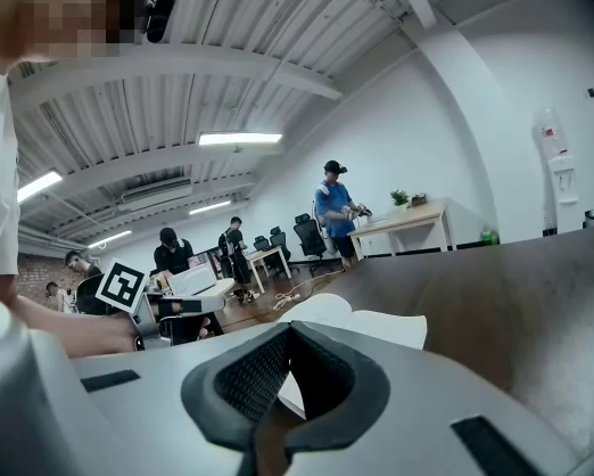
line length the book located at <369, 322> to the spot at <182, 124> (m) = 2.98
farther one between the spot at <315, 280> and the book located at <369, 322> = spot at <315, 280>
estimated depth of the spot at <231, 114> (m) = 2.20
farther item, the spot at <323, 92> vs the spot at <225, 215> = spot at <225, 215>
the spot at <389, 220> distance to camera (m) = 1.76
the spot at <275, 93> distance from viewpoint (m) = 2.12
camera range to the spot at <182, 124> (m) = 1.89
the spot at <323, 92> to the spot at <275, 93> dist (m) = 0.72
